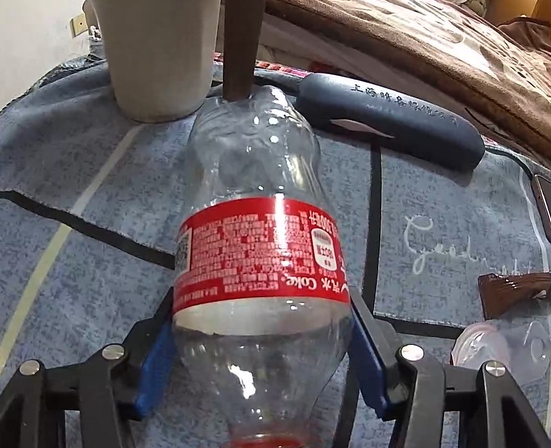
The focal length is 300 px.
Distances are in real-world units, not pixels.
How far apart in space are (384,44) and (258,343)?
0.507 meters

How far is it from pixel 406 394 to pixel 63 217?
0.546 ft

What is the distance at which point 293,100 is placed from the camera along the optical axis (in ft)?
0.668

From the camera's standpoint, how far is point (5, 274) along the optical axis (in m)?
0.107

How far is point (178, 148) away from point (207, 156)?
0.239 feet

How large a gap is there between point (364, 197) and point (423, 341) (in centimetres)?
8.5

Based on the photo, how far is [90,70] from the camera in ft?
0.582

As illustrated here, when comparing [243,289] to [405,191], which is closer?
[243,289]

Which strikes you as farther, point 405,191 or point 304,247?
point 405,191

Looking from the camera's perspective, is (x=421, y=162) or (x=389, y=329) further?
(x=421, y=162)

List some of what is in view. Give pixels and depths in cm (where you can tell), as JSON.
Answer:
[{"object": "dark glasses case", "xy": [383, 121]}, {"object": "empty clear plastic bottle", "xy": [261, 269]}, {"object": "brown blanket", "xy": [438, 37], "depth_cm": 60.6}, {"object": "lidded grey-brown mug", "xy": [167, 27], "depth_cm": 12.8}]

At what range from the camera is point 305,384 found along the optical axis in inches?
3.03

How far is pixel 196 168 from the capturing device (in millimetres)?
107

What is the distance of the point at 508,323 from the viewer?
135 mm

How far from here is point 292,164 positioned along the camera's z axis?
10.3 cm

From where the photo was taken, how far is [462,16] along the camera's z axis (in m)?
0.969

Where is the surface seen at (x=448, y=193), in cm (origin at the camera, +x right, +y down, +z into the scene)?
(11.7, -2.0, 18.1)

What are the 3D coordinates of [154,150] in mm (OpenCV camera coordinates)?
(-71, -43, 165)
